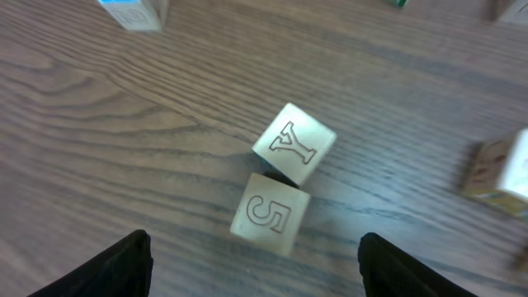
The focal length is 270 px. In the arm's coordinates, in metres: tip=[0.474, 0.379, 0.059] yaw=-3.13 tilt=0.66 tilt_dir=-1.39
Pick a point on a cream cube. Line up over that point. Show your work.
Cream cube: pixel (274, 203)
Where the gripper would land: (269, 236)
Gap right in the picture: about 0.002 m
Gap up in the picture: about 0.016 m
Picture right, in the arm's axes = (cos(yaw), sin(yaw)) = (cos(-3.13), sin(-3.13)) = (-1.000, -0.012)
Picture up, in the arm's axes = (-sin(yaw), cos(yaw)) = (0.012, -1.000)
Move = gap right * picture right + gap up * picture up = 0.002 * (-1.000, -0.012) + 0.016 * (0.012, -1.000) = (-0.002, -0.016) m
New position = tip + move = (0.474, 0.379) + (-0.002, -0.016) = (0.472, 0.363) m
Distance to move = sqrt((-0.002)^2 + (-0.016)^2) = 0.016 m
Lined up already (within 0.02 m)? 0.016 < 0.02, so yes
